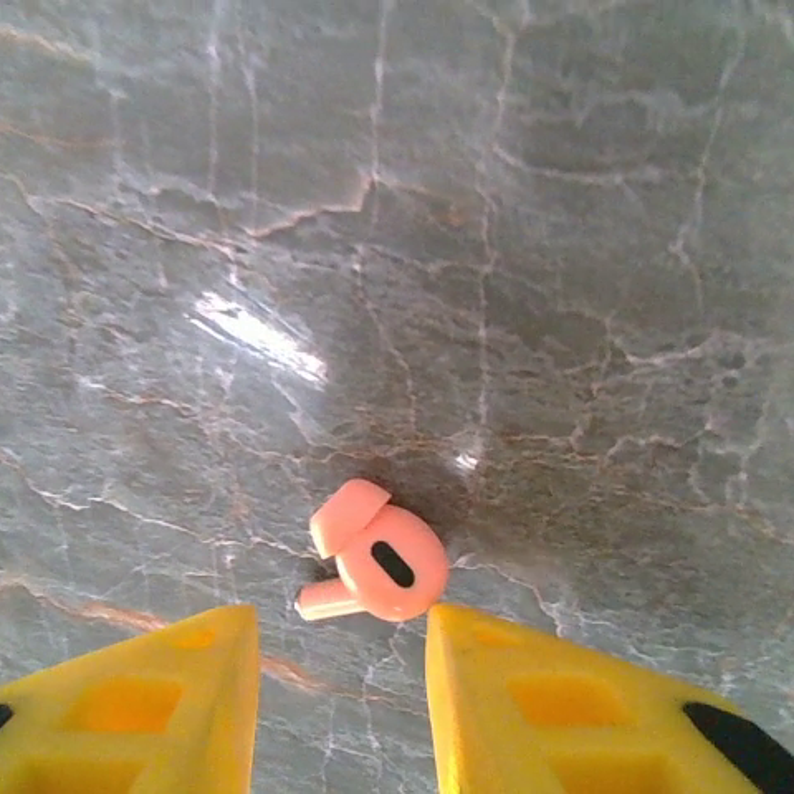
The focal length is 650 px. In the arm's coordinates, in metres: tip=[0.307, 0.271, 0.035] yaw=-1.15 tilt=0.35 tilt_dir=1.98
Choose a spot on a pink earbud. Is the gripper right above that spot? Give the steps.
Pink earbud: pixel (387, 553)
Spot straight below the gripper: (357, 606)
Gap right in the image ~ 0.004 m
Gap up in the image ~ 0.008 m
Image right, in the arm's axes = (cos(yaw), sin(yaw)) = (cos(-1.15), sin(-1.15)) = (0.408, -0.913)
Image up, in the arm's axes = (-sin(yaw), cos(yaw)) = (0.913, 0.408)
Move = gap right * image right + gap up * image up = 0.004 * (0.408, -0.913) + 0.008 * (0.913, 0.408) = (0.009, 0.000) m
New position = tip + move = (0.307, 0.271) + (0.009, 0.000) = (0.316, 0.271) m
Distance to move = sqrt(0.009**2 + 0.000**2) = 0.009 m
Lined up (within 0.02 m)? 0.009 < 0.02, so yes
